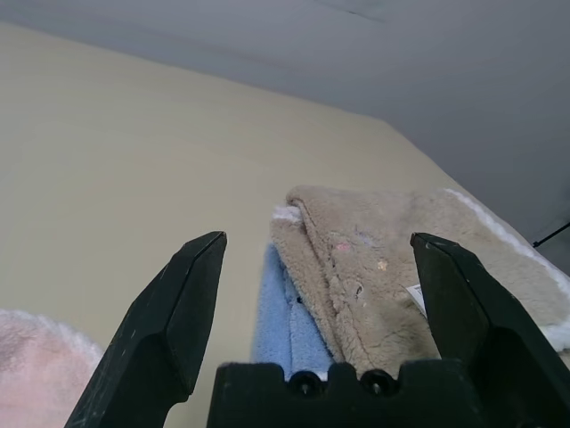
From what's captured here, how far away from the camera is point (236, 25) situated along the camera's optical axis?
0.885 meters

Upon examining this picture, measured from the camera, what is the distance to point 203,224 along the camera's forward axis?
0.290m

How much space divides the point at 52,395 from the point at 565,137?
1.608 metres

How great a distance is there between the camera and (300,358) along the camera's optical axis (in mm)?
154

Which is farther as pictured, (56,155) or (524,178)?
(524,178)

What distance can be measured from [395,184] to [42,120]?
465mm

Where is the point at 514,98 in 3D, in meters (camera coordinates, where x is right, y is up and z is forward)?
(0.756, 0.383, 1.117)

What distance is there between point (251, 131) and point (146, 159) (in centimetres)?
22.7

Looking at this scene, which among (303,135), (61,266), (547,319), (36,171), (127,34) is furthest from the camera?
(127,34)

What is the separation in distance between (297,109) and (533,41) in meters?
0.773

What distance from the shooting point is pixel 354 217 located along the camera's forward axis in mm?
197

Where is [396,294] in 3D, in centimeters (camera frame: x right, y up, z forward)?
(4.9, -3.3, 14.6)

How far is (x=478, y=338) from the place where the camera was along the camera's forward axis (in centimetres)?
7.9

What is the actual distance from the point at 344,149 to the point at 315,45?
471mm

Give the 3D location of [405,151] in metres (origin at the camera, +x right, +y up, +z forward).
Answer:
(0.267, 0.140, 0.745)

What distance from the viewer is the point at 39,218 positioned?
0.796 feet

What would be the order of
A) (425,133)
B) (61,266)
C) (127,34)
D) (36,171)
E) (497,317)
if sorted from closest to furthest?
1. (497,317)
2. (61,266)
3. (36,171)
4. (127,34)
5. (425,133)

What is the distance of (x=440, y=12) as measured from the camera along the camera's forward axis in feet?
3.055

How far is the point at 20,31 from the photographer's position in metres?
0.814

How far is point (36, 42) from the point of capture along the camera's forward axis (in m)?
0.760

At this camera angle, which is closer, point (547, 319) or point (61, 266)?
point (547, 319)

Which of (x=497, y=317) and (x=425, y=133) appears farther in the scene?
(x=425, y=133)

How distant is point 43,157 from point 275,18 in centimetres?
75.7
